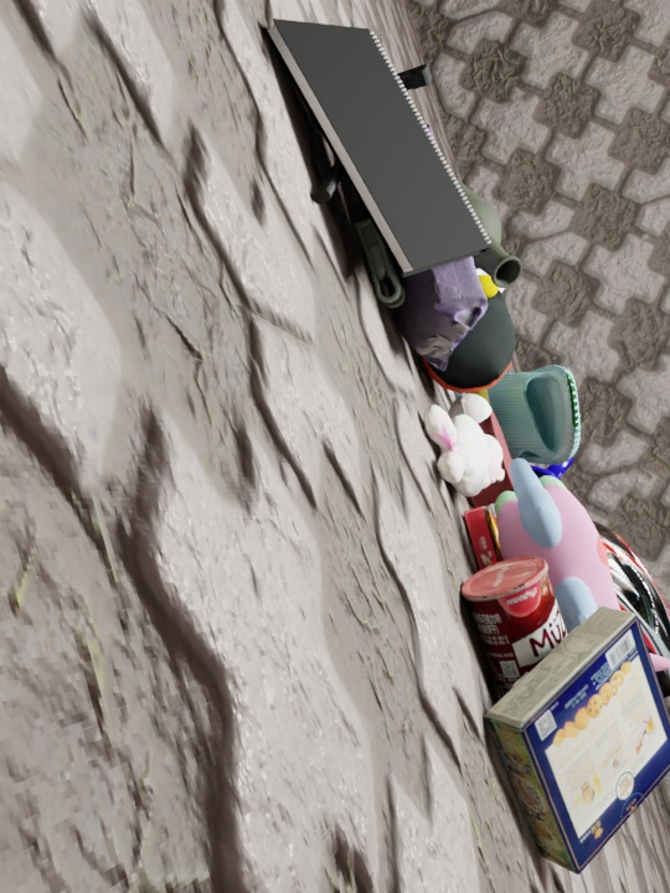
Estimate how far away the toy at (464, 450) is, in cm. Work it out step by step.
Edge pixels: (442, 407), (468, 498)
Physical size ≈ 8.5 cm
Apparent size = √((468 − 442)² + (498 − 407)²) = 95 px
Focal length ≈ 1140 px
Distance = focal length × physical size / apparent size = 1140 × 8.5 / 95 = 102.0 cm
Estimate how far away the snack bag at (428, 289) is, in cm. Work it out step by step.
Edge pixels: (377, 158), (480, 319)
Physical size ≈ 16.8 cm
Apparent size = √((480 − 377)² + (319 − 158)²) = 191 px
Distance = focal length × physical size / apparent size = 1140 × 16.8 / 191 = 100.3 cm
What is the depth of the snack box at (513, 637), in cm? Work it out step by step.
Edge pixels: (488, 564), (526, 673)
Physical size ≈ 9.2 cm
Apparent size = √((526 − 488)² + (673 − 564)²) = 115 px
Distance = focal length × physical size / apparent size = 1140 × 9.2 / 115 = 91.2 cm
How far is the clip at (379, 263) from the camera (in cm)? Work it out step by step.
Edge pixels: (366, 218), (395, 308)
Physical size ≈ 8.0 cm
Apparent size = √((395 − 366)² + (308 − 218)²) = 95 px
Distance = focal length × physical size / apparent size = 1140 × 8.0 / 95 = 96.0 cm
